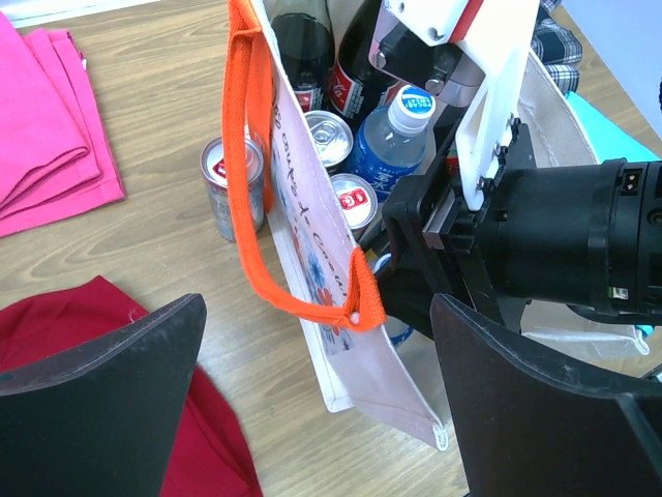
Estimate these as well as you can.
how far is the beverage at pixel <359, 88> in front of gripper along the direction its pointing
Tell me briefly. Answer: About 247 mm along the axis.
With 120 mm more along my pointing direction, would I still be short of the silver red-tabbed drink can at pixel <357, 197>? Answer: yes
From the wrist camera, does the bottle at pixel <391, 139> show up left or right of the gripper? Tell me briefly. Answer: Confirmed: right.
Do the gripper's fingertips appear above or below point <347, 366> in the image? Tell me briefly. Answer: The gripper's fingertips appear above point <347, 366> in the image.
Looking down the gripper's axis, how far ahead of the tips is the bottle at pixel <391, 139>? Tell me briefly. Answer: About 194 mm.
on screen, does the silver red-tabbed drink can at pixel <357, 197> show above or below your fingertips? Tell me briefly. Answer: In the camera image, the silver red-tabbed drink can at pixel <357, 197> is above the fingertips.
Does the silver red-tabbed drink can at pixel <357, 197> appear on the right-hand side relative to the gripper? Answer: yes
